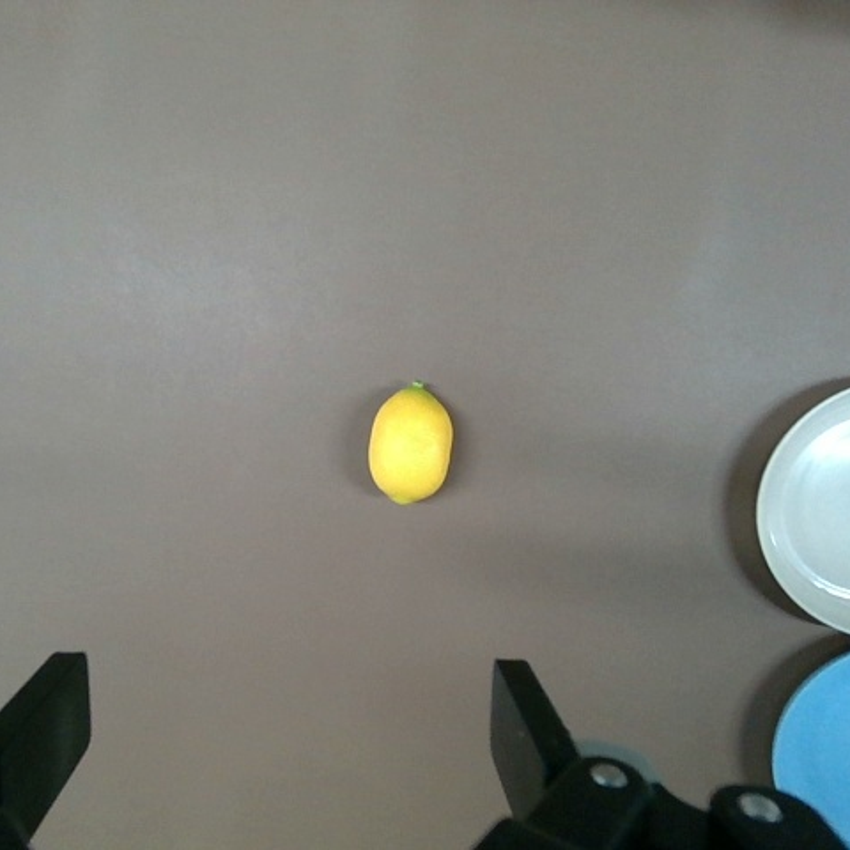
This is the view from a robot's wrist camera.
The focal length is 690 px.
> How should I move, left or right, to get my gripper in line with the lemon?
Right, as far as I can tell.
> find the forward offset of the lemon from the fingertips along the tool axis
Still 13.6in.
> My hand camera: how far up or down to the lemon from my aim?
Approximately 1.0in up.
